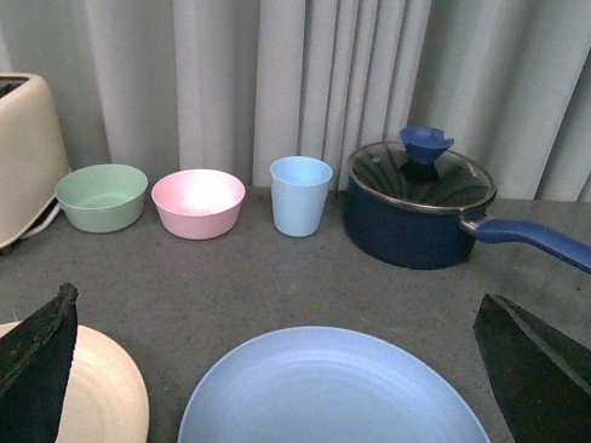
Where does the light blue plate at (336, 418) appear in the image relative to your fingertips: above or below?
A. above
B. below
B.
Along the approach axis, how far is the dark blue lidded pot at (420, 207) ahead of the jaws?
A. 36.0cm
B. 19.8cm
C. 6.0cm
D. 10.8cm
A.
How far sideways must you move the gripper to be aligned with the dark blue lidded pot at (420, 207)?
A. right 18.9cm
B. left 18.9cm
A.
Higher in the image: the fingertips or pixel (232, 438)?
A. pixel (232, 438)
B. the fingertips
B.
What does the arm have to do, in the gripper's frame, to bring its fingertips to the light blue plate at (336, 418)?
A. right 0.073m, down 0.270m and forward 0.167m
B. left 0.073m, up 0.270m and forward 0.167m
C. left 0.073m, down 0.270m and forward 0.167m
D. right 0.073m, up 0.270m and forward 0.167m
A.
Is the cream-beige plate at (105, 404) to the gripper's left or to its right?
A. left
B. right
A.
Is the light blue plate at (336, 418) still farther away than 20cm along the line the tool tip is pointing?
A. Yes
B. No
B.
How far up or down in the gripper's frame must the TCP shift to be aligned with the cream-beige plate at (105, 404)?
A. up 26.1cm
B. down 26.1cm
B.
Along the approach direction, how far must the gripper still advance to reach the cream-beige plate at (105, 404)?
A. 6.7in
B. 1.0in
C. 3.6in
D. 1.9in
A.
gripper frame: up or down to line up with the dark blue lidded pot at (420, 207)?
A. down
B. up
A.
